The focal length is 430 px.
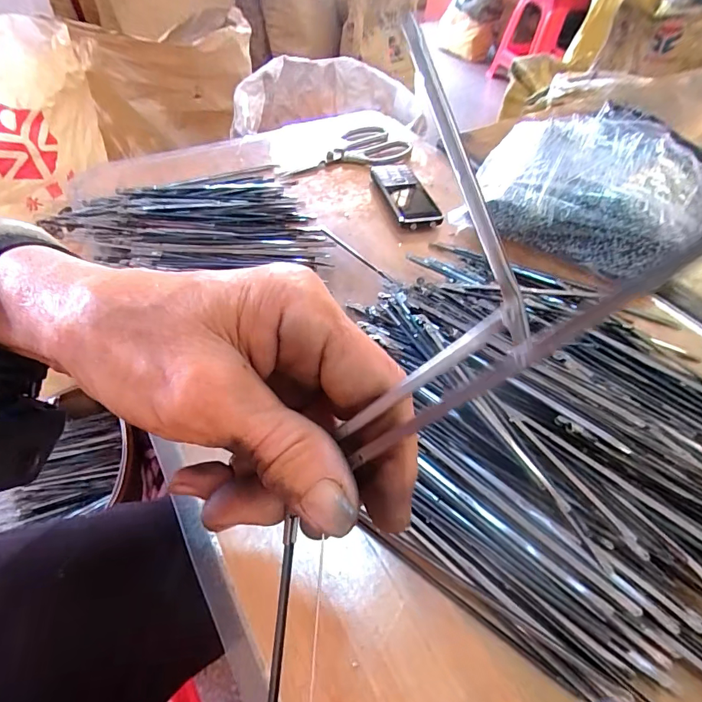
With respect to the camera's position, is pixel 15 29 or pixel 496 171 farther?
pixel 15 29

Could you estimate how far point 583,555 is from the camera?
26.9cm

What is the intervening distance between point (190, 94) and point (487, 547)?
0.927m

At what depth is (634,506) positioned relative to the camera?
0.937 ft

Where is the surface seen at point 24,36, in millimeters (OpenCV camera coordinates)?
(-537, -516, 652)

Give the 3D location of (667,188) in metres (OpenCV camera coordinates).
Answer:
(0.316, -0.164, 0.449)

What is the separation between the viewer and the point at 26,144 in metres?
0.598

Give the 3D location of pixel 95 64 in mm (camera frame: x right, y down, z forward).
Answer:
(-448, -502, 705)

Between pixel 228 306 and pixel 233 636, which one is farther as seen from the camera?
pixel 233 636

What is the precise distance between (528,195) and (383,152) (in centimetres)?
23.0

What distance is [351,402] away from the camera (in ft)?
0.436

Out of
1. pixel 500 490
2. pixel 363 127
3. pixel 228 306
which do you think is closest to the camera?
pixel 228 306

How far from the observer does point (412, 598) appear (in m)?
0.262

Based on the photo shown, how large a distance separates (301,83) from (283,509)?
37.17 inches

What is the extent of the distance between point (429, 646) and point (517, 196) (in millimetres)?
398

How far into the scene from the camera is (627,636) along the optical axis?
9.99 inches

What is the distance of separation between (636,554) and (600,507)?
29mm

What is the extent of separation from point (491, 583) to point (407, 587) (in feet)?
0.162

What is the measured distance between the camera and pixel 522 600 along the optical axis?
0.854ft

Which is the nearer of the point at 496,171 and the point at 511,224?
the point at 511,224

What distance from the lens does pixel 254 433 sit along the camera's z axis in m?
0.123

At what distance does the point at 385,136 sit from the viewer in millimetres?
609

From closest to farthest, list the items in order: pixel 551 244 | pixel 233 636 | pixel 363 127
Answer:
pixel 233 636
pixel 551 244
pixel 363 127
